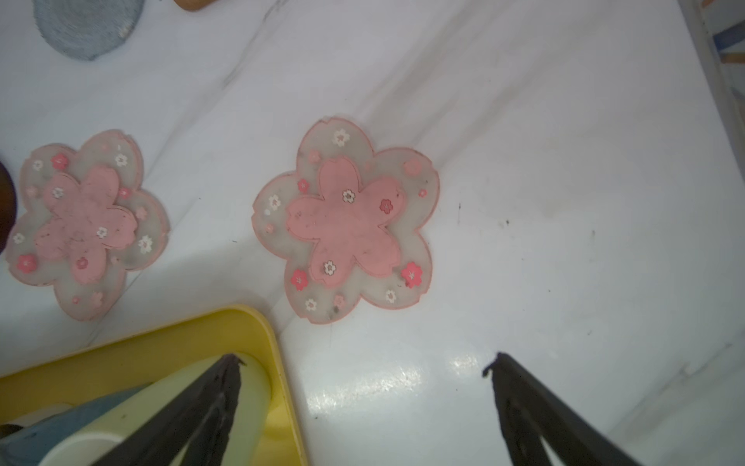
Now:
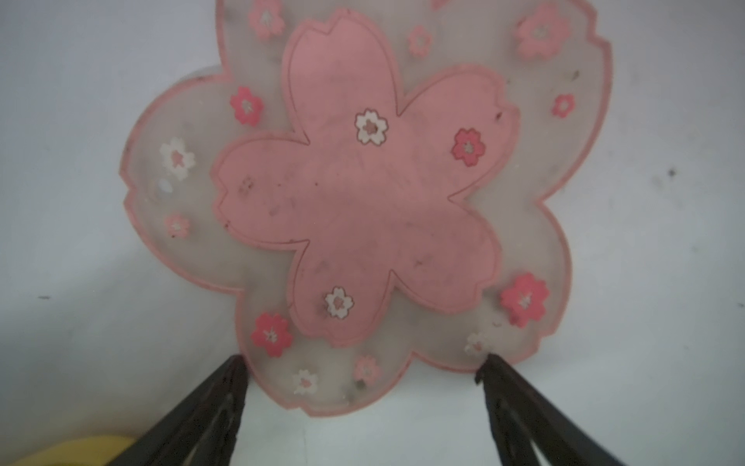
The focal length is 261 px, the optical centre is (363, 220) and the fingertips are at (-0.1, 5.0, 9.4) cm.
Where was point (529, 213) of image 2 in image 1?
[411, 234]
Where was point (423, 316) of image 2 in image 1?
[366, 277]
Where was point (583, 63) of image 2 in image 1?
[429, 178]
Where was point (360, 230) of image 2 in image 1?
[345, 234]
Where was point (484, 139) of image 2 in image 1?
[392, 203]
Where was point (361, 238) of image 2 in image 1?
[345, 238]
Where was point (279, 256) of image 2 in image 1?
[307, 244]
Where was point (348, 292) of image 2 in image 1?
[334, 263]
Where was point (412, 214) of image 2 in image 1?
[365, 229]
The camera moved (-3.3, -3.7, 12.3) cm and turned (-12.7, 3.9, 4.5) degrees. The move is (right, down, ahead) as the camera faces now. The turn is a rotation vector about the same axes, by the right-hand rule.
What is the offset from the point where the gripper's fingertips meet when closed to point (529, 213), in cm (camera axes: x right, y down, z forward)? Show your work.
Same point in image 1: (411, 234)
Lens distortion: small
With the camera's turn undone = (411, 234) rotated by (12.7, -3.9, -4.5) degrees = (392, 173)
Parallax in x = 392 - 529 = -137 px
Pixels from centre = 392 - 363 = 29 px
Depth = (focal length · move right - pixels from centre · move ahead) / parallax = (261 · (-3.3) - 29 · 12.3) / (-137) = (-861.3 - 356.7) / (-137) = -1218 / (-137) = 8.9 cm
Right of the camera = (x - centre x) · depth / focal length = (529 - 363) · 8.9 / 261 = 5.7 cm
Down from the camera = (y - centre y) · depth / focal length = (213 - 220) · 8.9 / 261 = -0.2 cm
Offset = (right, down, depth) - fingertips = (5.7, -0.2, 8.9) - (-0.1, 5.0, 9.4) = (5.8, -5.2, -0.5) cm
Would closing now pinch that exact spot? no
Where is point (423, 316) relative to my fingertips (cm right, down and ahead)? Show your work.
Same point in image 1: (366, 277)
Lens distortion: small
With the camera's turn undone = (366, 277) rotated by (12.7, -3.9, -4.5) degrees = (350, 219)
Parallax in y = 219 - 316 = -97 px
Pixels from centre = 219 - 220 = -1 px
Depth = (focal length · move down - pixels from centre · move ahead) / parallax = (261 · (-3.7) - (-1) · 12.3) / (-97) = (-965.7 - (-12.3)) / (-97) = -953.4 / (-97) = 9.8 cm
Right of the camera ≈ 2.3 cm
Down from the camera ≈ 3.4 cm
Offset = (right, down, depth) - fingertips = (2.3, 3.4, 9.8) - (-0.1, 5.0, 9.4) = (2.4, -1.6, 0.4) cm
Would closing now pinch that exact spot? maybe
